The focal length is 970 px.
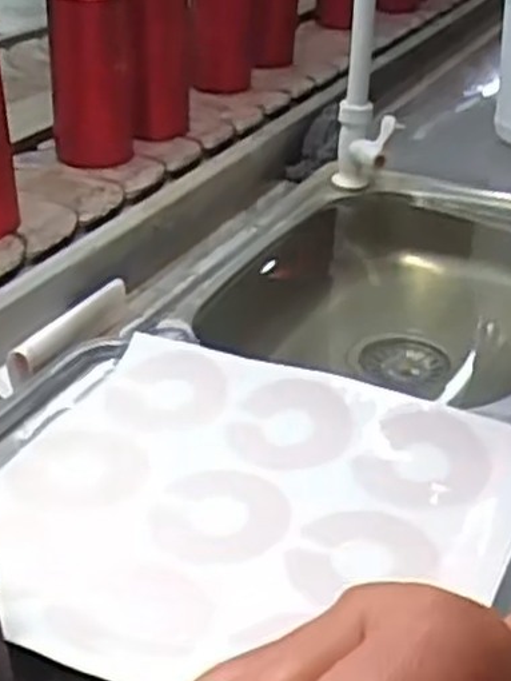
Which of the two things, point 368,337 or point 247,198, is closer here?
point 368,337

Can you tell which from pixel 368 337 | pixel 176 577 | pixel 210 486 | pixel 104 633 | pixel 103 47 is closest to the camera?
pixel 104 633

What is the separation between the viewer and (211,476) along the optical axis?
0.62m

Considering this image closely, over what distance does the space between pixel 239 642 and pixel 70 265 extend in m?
0.40

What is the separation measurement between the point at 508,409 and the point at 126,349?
0.28 meters

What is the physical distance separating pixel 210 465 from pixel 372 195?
1.691 feet

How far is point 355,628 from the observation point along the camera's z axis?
195 millimetres

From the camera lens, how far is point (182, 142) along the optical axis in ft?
3.60

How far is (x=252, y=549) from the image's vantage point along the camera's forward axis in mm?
563

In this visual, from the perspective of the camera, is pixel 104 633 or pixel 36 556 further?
pixel 36 556

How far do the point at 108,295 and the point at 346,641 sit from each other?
0.62m

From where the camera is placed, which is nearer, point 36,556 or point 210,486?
point 36,556

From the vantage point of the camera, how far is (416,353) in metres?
0.86

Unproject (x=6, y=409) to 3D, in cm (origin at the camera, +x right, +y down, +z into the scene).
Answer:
(-17.1, 4.7, 67.6)

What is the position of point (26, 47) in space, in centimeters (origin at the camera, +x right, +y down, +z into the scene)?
(-33.0, -42.1, 142.0)

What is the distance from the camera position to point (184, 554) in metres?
0.56

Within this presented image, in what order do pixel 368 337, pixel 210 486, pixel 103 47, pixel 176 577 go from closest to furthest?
pixel 176 577 → pixel 210 486 → pixel 368 337 → pixel 103 47

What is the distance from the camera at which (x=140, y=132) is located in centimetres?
119.7

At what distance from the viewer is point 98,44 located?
1053 mm

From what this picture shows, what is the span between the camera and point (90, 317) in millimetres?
758

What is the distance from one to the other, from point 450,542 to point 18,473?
0.27m

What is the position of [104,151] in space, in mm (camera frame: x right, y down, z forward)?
(-181, -227, 1181)

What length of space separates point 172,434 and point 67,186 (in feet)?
1.39
